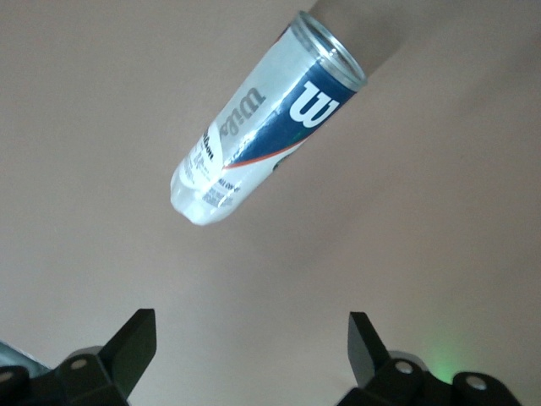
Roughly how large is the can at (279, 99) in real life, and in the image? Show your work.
Actual size ≈ 21.4 cm
Edge pixels: (173, 206), (338, 41)
Apparent size = √((338 - 173)² + (206 - 41)²) = 233 px
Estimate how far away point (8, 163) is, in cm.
45.9
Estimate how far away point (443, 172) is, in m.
0.32
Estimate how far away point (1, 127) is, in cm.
42.5
